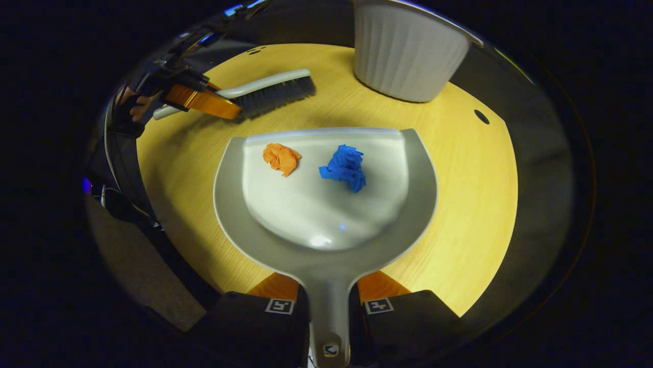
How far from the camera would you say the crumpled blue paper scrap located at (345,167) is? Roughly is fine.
16 cm

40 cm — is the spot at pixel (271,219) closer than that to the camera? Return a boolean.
true

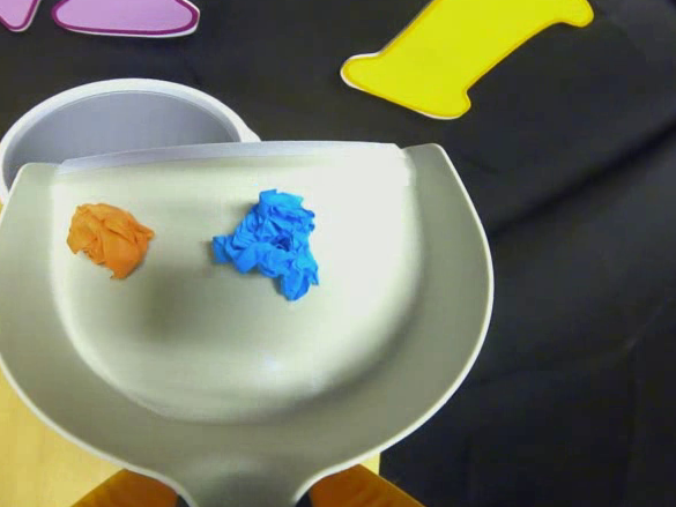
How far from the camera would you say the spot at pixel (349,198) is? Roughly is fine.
17 cm

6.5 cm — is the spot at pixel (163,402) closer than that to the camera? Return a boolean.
false

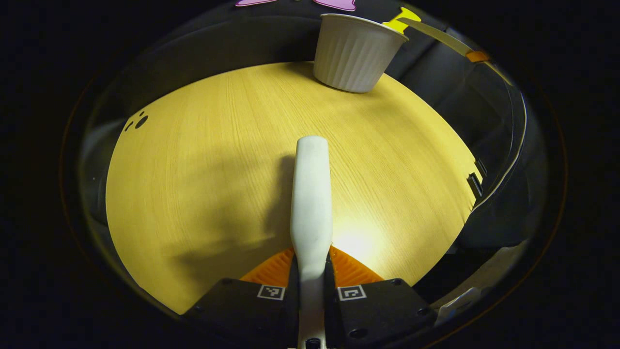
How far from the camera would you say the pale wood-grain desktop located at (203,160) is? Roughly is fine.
19 cm

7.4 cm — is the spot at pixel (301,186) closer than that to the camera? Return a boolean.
false

